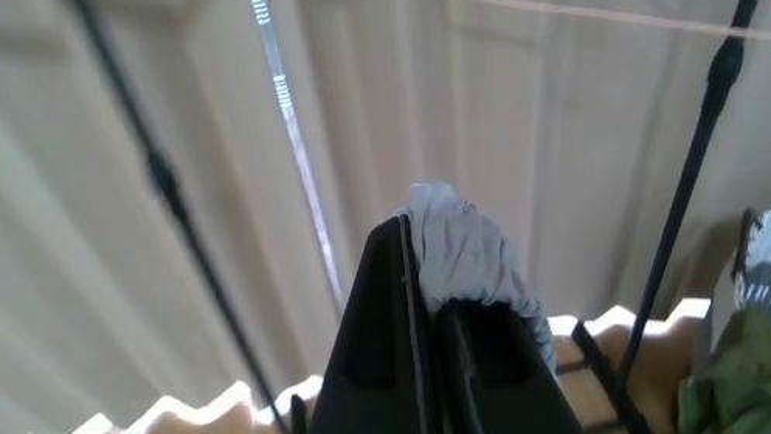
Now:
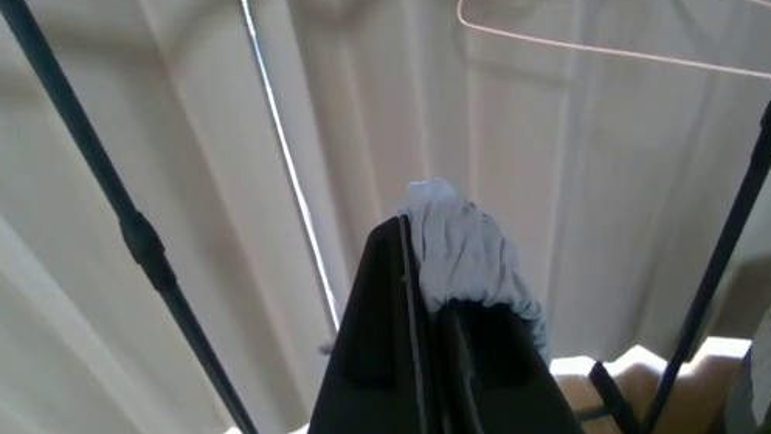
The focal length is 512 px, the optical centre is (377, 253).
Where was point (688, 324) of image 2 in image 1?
[652, 279]
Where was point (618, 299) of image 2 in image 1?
[596, 258]
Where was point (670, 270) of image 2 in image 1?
[644, 229]
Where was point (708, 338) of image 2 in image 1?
[683, 299]
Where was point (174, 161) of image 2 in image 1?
[185, 116]
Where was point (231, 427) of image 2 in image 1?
[237, 380]
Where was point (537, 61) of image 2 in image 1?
[511, 24]
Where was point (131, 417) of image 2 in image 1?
[143, 370]
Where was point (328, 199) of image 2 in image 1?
[324, 151]
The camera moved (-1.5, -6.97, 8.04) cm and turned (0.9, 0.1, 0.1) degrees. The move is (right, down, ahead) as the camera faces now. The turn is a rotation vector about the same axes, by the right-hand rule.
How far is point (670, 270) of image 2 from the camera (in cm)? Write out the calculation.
Same point in image 1: (644, 229)
Lens distortion: small
With the camera's turn undone = (644, 229) rotated by (-0.9, -0.1, -0.1) degrees = (643, 237)
Shift in y = 237 - 270 = -33 px
Pixels from centre = 237 - 253 = -16 px
Depth = (focal length * move down - pixels from centre * move ahead) / shift = (512 * (-6.97) - (-16) * 8.04) / (-33) = (-3568.64 - (-128.64)) / (-33) = -3440 / (-33) = 104.2 cm
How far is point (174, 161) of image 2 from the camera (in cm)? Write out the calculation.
Same point in image 1: (185, 116)
Lens distortion: small
With the camera's turn undone = (185, 116) rotated by (-0.9, -0.1, -0.1) degrees = (185, 125)
Shift in y = 125 - 161 = -36 px
Pixels from centre = 125 - 253 = -128 px
Depth = (focal length * move down - pixels from centre * move ahead) / shift = (512 * (-6.97) - (-128) * 8.04) / (-36) = (-3568.64 - (-1029.12)) / (-36) = -2539.52 / (-36) = 70.5 cm
